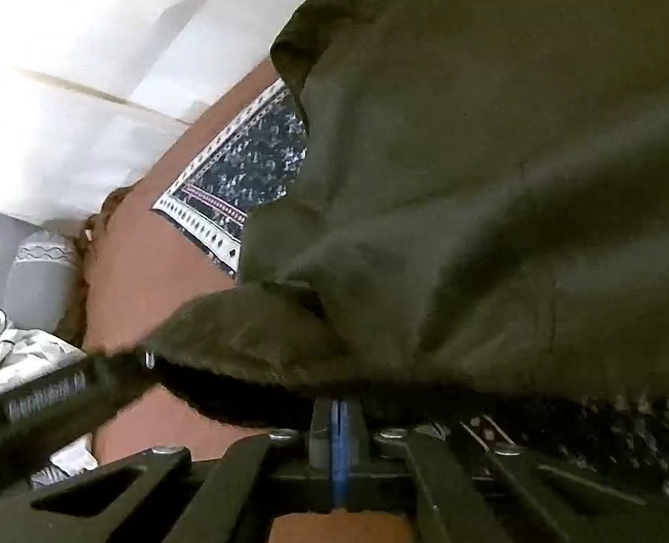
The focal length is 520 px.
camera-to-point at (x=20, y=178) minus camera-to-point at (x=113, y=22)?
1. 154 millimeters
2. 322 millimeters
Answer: 2.
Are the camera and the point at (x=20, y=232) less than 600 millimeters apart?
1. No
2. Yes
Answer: 1.
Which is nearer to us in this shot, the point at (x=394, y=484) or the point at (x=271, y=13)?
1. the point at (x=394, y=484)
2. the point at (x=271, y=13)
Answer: 1.
